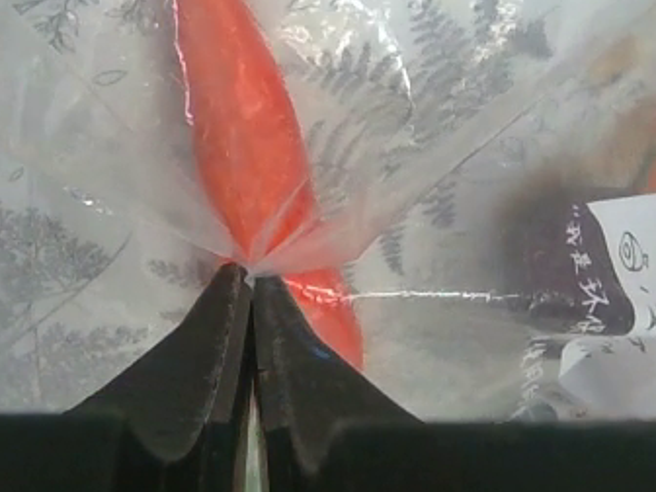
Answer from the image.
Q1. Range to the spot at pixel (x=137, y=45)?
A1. 0.174 m.

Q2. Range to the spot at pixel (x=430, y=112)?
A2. 0.226 m.

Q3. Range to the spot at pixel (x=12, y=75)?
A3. 0.167 m.

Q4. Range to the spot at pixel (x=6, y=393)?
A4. 0.222 m.

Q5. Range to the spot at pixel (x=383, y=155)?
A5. 0.227 m.

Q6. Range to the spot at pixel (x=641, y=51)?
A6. 0.251 m.

